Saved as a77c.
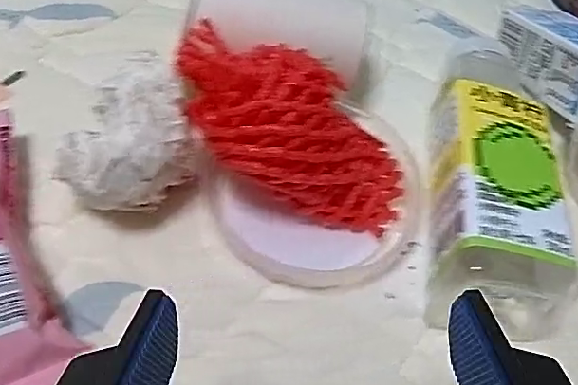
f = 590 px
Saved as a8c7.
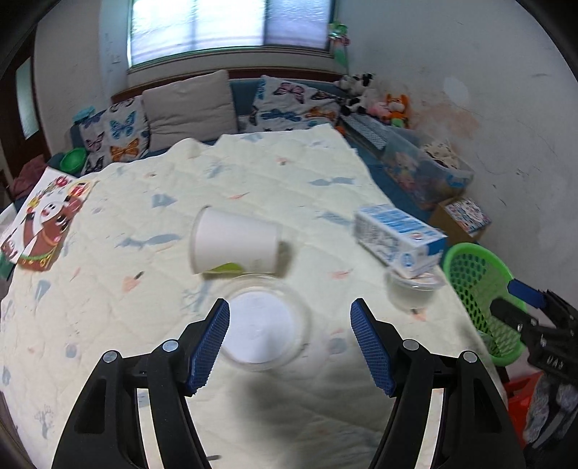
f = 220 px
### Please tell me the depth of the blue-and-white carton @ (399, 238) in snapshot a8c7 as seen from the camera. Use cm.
around 21.0 cm

